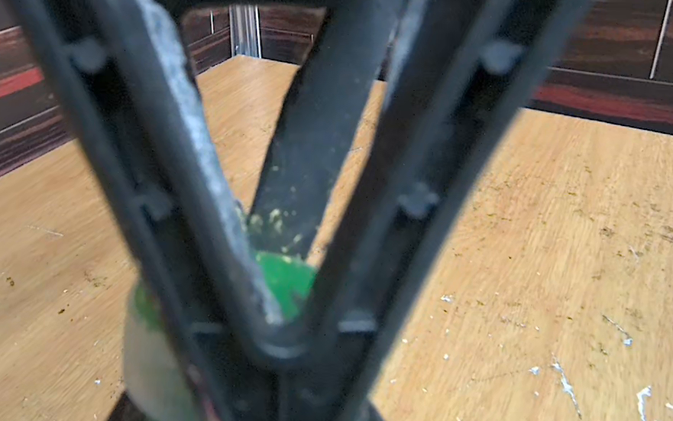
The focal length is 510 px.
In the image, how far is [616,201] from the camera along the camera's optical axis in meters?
0.525

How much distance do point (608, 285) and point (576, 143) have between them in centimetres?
21.2

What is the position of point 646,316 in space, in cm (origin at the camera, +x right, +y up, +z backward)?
(20.4, -6.1, -41.8)

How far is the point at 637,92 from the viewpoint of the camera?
65.0 centimetres

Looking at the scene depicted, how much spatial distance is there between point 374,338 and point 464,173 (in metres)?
0.020

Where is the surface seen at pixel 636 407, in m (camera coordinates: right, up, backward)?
(0.166, -0.101, -0.361)

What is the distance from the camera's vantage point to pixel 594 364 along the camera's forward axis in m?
0.383

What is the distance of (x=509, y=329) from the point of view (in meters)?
0.402

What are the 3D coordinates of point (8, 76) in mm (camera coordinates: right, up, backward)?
(-386, 144, -529)

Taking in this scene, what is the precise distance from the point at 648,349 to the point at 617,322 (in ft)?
0.072

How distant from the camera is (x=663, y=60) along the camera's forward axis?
622mm

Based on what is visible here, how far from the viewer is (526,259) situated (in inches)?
18.11

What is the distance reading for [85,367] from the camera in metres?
0.353

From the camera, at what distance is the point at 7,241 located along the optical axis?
45.2 centimetres

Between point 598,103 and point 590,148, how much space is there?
0.361 ft

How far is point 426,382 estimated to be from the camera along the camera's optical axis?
36.4cm
